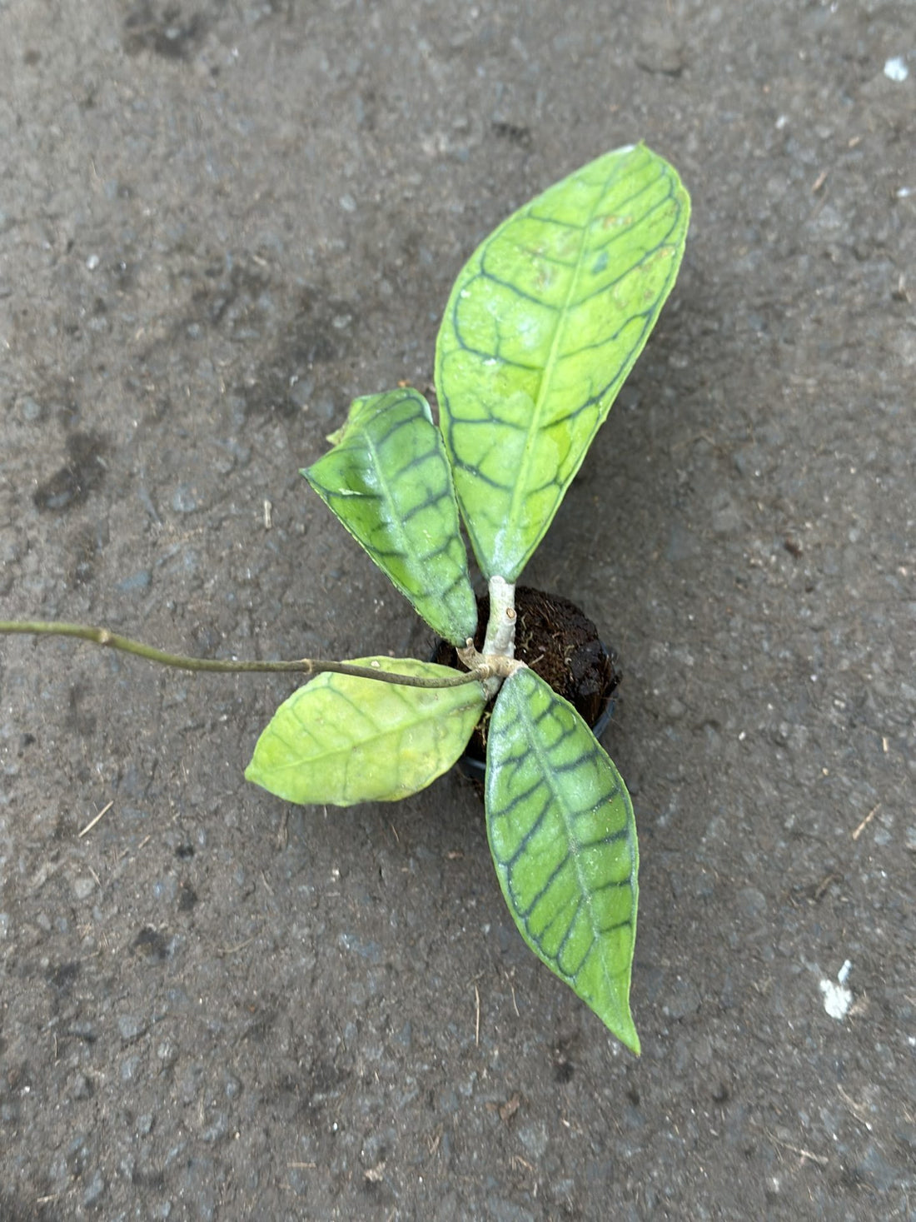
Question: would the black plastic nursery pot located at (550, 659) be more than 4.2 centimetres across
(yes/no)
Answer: yes

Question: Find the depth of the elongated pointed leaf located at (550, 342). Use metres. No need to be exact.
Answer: 0.43 metres from the camera.

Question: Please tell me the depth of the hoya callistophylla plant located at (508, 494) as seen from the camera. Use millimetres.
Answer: 425 millimetres or so.

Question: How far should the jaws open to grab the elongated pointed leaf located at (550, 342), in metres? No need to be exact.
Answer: 0.07 metres

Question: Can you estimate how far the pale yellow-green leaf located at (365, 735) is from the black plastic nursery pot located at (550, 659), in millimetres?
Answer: About 76 millimetres.

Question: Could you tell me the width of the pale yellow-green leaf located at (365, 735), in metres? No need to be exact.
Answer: Somewhere near 0.05 metres.

